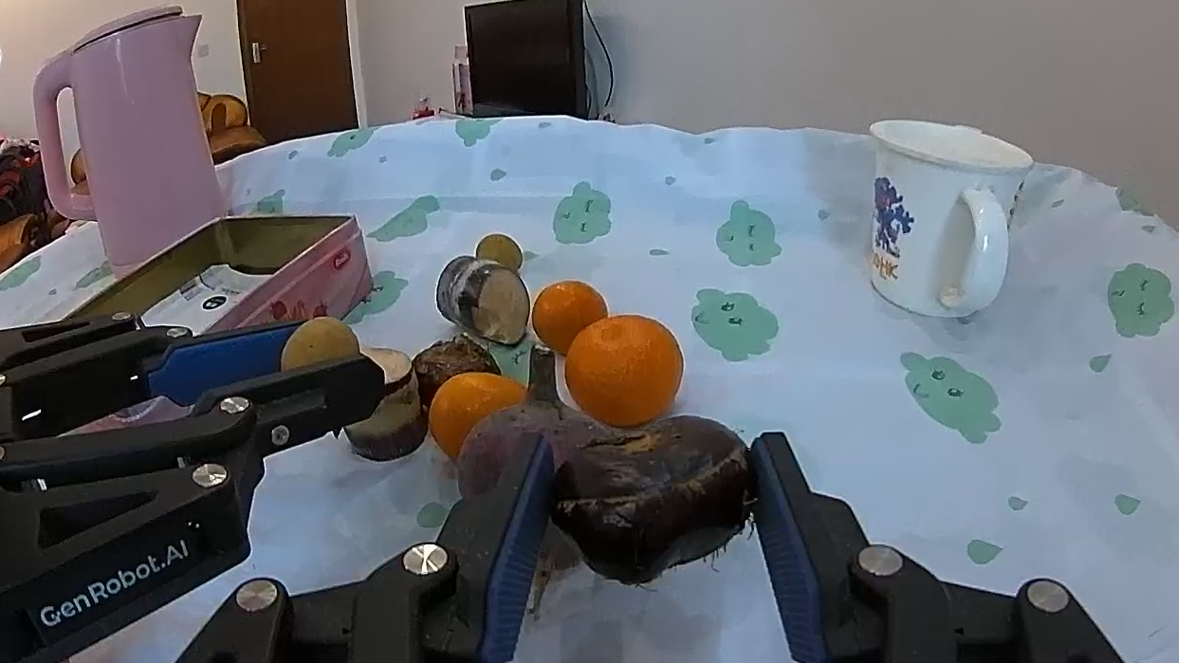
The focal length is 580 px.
### Does the dark brown wrinkled fruit located at [653, 498] have a width larger than 8.2cm?
no

### Between the white printed mug and the pink kettle, which is nearer the lens?
the white printed mug

### Report the depth value at the dark brown wrinkled fruit located at [653, 498].
about 9.9cm

